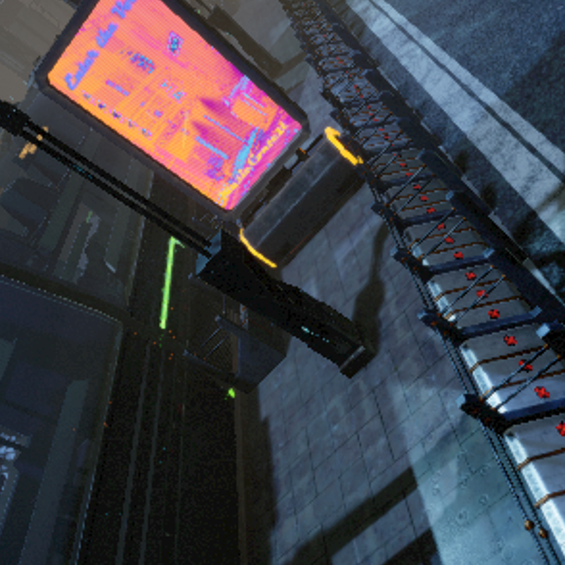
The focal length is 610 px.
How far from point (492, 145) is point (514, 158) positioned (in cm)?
67

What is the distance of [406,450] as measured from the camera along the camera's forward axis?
6612 mm

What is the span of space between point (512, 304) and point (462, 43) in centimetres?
700

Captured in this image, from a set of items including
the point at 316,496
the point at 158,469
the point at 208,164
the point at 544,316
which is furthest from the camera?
the point at 208,164

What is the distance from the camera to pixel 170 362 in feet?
33.0

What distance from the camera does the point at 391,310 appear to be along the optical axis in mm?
8402

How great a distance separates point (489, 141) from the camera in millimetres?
8759

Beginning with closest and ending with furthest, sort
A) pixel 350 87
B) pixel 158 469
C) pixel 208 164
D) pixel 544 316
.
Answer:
pixel 544 316 → pixel 158 469 → pixel 350 87 → pixel 208 164

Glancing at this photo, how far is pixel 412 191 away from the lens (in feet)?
28.1

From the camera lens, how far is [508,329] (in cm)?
568

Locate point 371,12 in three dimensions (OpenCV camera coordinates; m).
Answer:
(2.43, -6.84, 16.60)

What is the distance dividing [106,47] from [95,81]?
4092 mm

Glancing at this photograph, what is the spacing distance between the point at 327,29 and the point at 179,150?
16.5 feet

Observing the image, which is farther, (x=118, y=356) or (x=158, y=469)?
(x=118, y=356)

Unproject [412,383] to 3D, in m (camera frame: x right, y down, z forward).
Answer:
(1.57, 1.23, 7.18)

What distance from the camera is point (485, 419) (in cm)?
461

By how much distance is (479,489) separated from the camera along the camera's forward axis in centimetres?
549

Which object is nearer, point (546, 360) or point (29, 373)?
point (546, 360)

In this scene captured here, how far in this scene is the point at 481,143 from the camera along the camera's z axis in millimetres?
8900

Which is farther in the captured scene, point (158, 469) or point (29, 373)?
point (29, 373)

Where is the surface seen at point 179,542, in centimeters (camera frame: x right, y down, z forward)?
(-122, 318, 746)

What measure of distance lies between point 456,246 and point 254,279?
2396mm

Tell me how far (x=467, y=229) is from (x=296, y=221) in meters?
4.66
